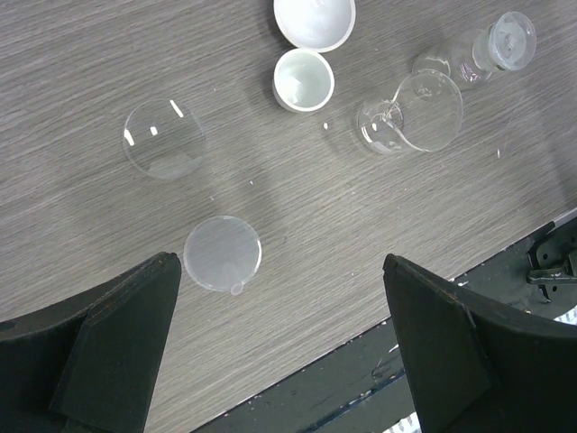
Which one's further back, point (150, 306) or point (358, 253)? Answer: Point (358, 253), I'd say.
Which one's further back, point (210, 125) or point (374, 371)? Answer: Point (374, 371), I'd say.
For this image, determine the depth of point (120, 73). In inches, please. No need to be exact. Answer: Around 10 in.
